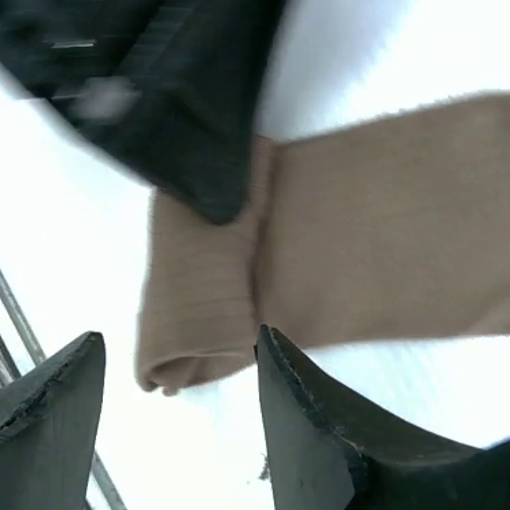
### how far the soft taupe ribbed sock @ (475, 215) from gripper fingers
4.3 inches from the fingertips.

